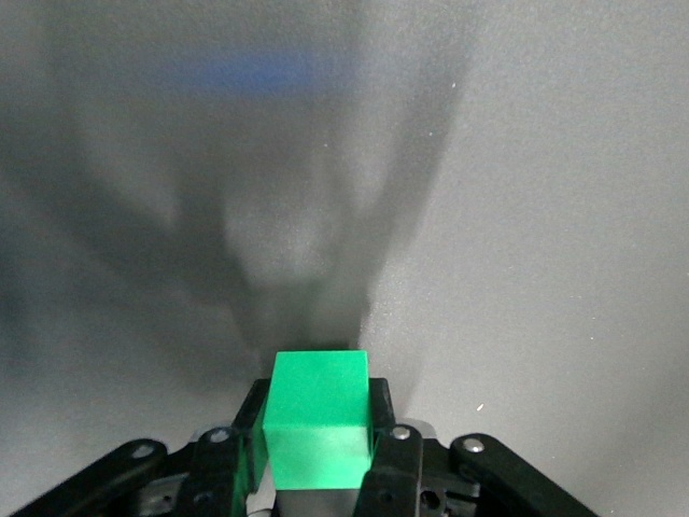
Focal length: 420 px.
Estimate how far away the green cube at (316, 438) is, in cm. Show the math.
Actual span ~ 4.9 cm
Edges: (315, 352), (318, 490)
Apparent span = sqrt((318 - 315)**2 + (490 - 352)**2) = 138 px
Distance = focal length * actual span / apparent span = 420 * 4.9 / 138 = 14.9 cm
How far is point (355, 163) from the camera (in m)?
0.140
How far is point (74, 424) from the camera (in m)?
0.191
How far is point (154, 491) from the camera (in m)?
0.104
